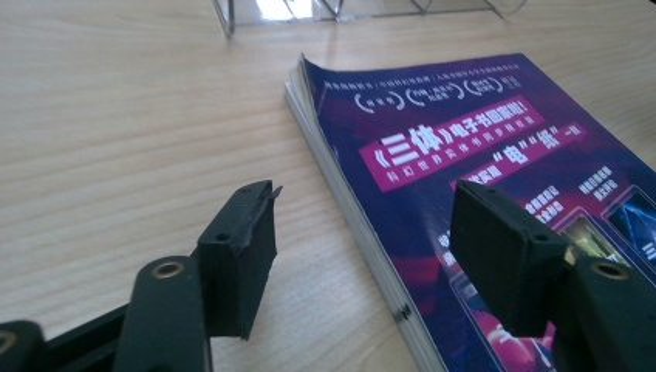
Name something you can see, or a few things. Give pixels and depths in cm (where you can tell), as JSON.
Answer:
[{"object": "magazine", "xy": [464, 132], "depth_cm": 18.1}, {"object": "acrylic box", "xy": [333, 6]}]

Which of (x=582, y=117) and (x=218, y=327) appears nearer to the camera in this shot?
(x=218, y=327)

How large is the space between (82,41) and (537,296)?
0.240m

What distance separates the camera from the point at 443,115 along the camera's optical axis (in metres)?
0.186

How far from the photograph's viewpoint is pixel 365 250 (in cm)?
14.1

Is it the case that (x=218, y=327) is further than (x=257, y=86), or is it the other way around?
(x=257, y=86)

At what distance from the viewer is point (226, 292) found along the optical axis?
0.230ft

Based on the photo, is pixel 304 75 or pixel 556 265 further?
pixel 304 75

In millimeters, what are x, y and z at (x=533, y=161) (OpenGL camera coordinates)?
(108, 13, -177)

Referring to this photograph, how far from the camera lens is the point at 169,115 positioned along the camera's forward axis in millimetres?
167

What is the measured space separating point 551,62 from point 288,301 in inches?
10.76

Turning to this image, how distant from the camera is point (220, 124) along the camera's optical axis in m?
0.170

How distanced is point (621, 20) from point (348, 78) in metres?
0.337

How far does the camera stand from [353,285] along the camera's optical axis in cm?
13.6

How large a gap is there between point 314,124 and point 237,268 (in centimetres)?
10.3

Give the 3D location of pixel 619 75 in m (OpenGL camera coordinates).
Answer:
(0.237, 0.090, -0.271)

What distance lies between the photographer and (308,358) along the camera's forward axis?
118 millimetres

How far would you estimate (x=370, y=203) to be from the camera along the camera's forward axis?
0.141 metres
